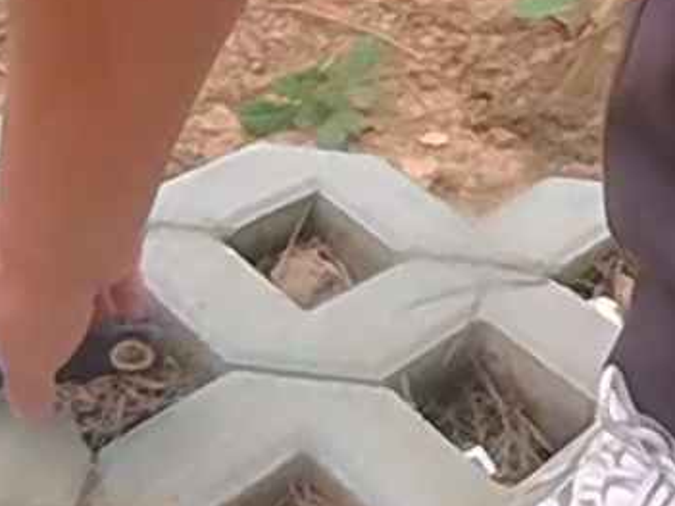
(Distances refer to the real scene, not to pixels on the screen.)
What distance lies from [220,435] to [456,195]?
0.31 m

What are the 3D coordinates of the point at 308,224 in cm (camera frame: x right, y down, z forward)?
(-1.8, -1.9, 71.5)

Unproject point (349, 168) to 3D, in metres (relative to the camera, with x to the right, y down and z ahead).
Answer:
(0.007, -0.055, 0.727)

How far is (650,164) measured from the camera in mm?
413

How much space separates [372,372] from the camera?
23.91 inches

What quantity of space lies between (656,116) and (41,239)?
22.4 cm

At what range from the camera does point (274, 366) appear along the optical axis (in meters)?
0.59

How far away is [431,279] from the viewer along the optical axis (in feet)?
2.17

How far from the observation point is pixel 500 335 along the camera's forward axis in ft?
2.10

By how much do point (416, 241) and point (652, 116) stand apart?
0.29m

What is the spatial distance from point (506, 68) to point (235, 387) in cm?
47.6

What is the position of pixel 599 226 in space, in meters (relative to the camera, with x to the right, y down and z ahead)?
(0.163, -0.017, 0.714)

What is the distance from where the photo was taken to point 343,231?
71.2 cm

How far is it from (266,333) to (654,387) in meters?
0.23

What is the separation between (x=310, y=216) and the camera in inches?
28.20

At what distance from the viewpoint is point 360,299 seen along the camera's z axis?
0.64 m

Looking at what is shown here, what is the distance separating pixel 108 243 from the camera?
43.1cm
